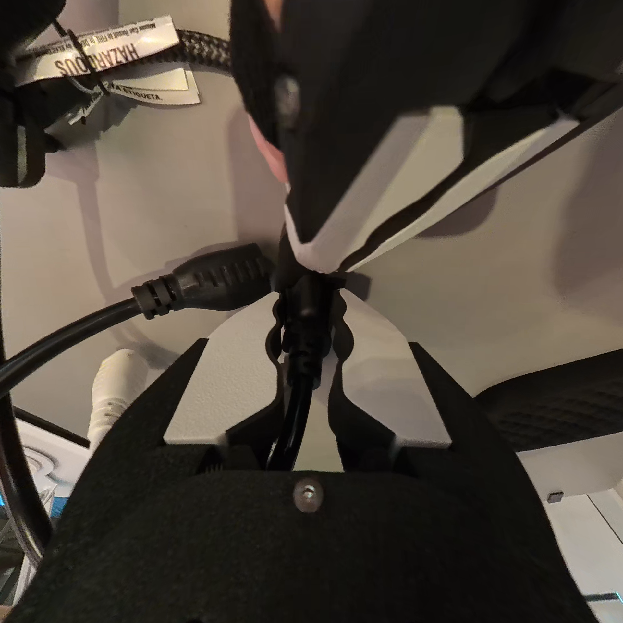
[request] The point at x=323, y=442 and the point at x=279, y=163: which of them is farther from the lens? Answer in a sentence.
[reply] That would be the point at x=323, y=442.
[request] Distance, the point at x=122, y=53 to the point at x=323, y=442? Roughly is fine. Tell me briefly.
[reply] About 33 centimeters, straight-line.
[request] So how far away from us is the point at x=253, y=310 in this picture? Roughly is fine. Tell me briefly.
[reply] Around 11 centimeters.
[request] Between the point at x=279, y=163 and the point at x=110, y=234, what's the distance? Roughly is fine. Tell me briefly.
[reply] About 12 centimeters.
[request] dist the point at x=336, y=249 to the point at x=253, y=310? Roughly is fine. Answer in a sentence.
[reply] I'd say 4 centimeters.
